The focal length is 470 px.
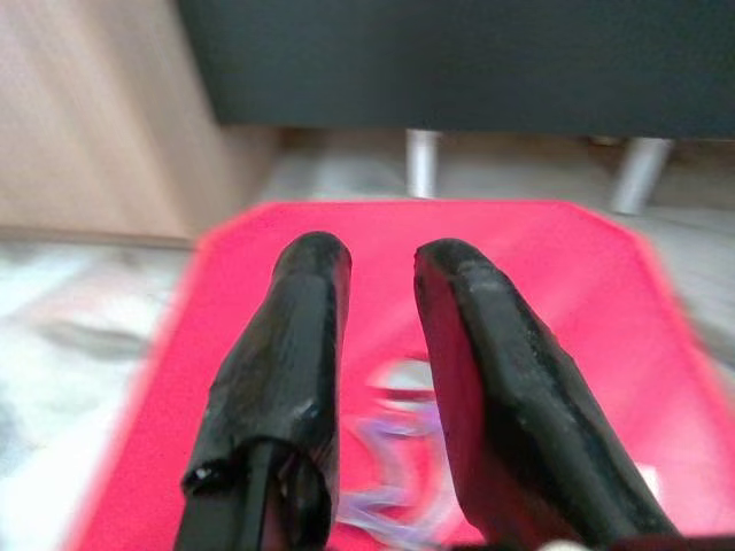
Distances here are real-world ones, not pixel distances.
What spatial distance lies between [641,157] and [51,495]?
3.443ft

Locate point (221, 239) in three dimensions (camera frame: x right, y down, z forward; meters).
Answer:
(-0.091, -0.019, 0.288)

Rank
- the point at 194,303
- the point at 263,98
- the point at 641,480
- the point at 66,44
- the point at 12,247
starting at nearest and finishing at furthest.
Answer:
the point at 641,480 < the point at 194,303 < the point at 66,44 < the point at 263,98 < the point at 12,247

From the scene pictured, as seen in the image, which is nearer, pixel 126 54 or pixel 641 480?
pixel 641 480

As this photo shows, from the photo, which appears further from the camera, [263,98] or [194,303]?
[263,98]

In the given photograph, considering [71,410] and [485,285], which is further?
[71,410]

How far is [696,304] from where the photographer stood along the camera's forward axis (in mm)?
774

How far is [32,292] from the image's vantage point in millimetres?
878

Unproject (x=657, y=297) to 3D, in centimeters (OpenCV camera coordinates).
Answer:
(14.9, 1.4, 23.7)

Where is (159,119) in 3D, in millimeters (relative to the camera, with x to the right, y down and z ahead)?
(-309, -222, 685)

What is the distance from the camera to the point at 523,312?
6.6 cm

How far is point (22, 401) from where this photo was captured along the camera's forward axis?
2.375 feet

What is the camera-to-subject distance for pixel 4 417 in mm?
707

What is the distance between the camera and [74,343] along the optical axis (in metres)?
0.79

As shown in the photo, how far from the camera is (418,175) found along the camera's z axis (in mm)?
925

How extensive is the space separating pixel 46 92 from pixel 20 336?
430mm

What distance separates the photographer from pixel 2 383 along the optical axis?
74.9 cm

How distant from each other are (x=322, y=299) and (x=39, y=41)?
2.402ft

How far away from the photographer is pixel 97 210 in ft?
2.66

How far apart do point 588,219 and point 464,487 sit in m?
0.24

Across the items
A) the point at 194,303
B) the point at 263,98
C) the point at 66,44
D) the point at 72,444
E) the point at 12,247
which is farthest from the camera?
the point at 12,247

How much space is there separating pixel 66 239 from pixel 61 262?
47mm
